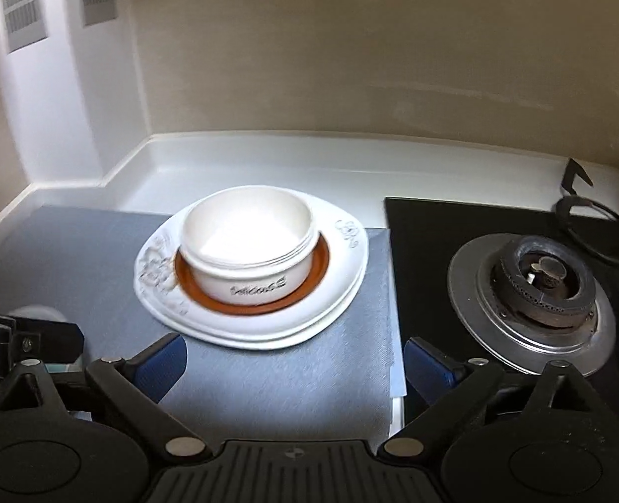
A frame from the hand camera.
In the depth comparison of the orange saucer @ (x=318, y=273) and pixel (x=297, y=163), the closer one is the orange saucer @ (x=318, y=273).
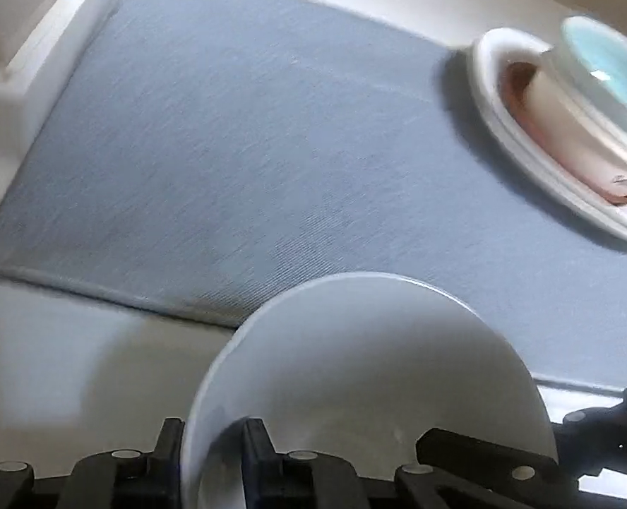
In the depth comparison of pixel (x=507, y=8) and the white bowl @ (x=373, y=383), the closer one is the white bowl @ (x=373, y=383).
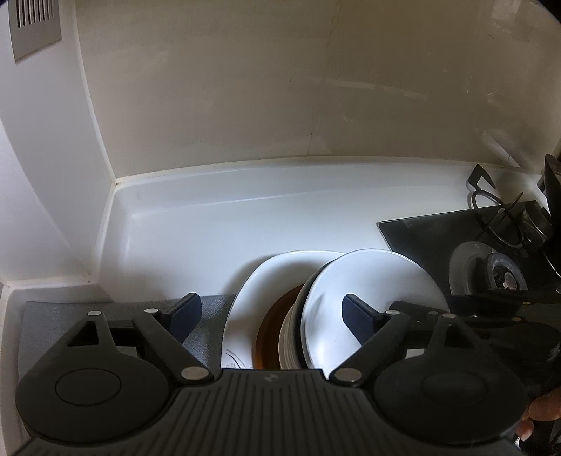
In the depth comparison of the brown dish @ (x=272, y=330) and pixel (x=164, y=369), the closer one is pixel (x=164, y=369).
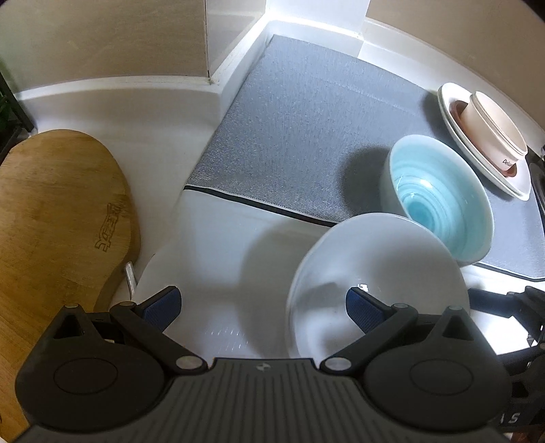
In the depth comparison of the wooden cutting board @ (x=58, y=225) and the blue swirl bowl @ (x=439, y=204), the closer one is the wooden cutting board.
